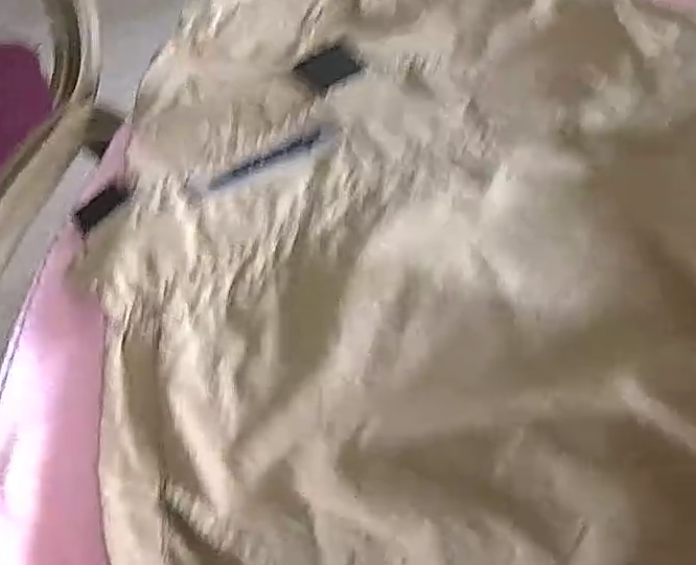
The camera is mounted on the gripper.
<question>I need to know which is nearer the camera, point (x=232, y=22) or point (x=660, y=211).</question>
<answer>Point (x=660, y=211) is in front.</answer>
<question>What is the distance between the camera and point (x=692, y=339)? [m]</question>
<answer>I'd estimate 0.197 metres.</answer>
<question>What's the straight distance from point (x=692, y=339) over to point (x=360, y=418)? [m]</question>
<answer>approx 0.095 metres</answer>
<question>Q: distance between point (x=465, y=136) and point (x=71, y=356)? [m]</question>
<answer>About 0.168 metres, straight-line.</answer>
<question>Roughly how far is point (x=4, y=65) from point (x=660, y=211) in the actual scene? [m]</question>
<answer>My estimate is 0.363 metres.</answer>
<question>I need to know which is nearer the camera, point (x=465, y=136) or point (x=4, y=65).</question>
<answer>It's point (x=465, y=136).</answer>
<question>Which object lies further away from the lens, point (x=71, y=356) or point (x=360, y=418)?</question>
<answer>That would be point (x=71, y=356).</answer>
